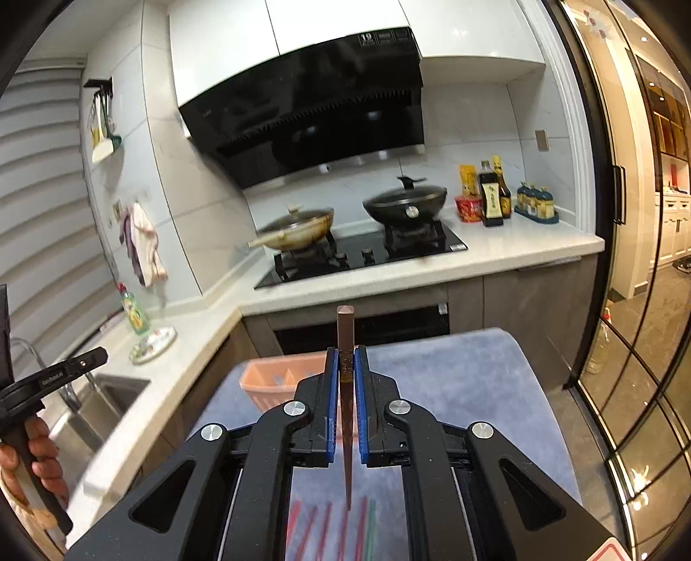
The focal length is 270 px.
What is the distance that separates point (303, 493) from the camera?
308 millimetres

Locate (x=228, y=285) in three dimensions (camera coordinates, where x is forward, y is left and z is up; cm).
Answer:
(102.4, 48.7, 1.9)

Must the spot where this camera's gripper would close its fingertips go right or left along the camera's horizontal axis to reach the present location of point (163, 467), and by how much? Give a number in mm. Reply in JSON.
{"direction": "left", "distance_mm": 51}

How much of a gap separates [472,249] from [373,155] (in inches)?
24.38

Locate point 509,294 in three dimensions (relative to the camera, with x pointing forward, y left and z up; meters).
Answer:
(0.747, -0.521, -0.013)

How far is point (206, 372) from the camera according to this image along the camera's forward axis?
2.141 feet

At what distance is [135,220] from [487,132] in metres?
1.56

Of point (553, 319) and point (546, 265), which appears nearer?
point (546, 265)

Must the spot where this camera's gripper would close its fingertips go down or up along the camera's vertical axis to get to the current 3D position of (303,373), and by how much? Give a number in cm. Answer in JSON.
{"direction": "down", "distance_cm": 9.2}

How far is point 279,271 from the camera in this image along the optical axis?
1.02 m

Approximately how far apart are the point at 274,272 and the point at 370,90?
786 millimetres

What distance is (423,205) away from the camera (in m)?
0.84

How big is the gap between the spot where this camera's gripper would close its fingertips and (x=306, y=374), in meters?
0.29

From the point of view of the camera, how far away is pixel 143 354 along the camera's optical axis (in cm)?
66.1

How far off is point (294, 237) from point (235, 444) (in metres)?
0.90

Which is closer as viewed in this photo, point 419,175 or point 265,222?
point 419,175

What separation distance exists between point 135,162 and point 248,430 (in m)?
1.06

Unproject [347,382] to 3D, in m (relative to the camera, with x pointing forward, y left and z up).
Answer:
(0.117, 0.000, -0.042)

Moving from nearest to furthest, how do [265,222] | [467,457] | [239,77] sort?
[467,457] → [239,77] → [265,222]

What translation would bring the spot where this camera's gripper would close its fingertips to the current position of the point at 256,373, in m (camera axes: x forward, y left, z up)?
(0.274, 0.148, -0.099)

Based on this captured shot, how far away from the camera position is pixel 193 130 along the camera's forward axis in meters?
0.79

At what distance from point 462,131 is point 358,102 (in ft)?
1.78

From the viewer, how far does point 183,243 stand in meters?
0.80

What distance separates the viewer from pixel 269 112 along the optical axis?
794 millimetres

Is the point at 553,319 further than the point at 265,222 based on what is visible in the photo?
No

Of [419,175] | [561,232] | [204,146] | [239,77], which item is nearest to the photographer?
[239,77]

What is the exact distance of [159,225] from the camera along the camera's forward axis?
2.500 ft
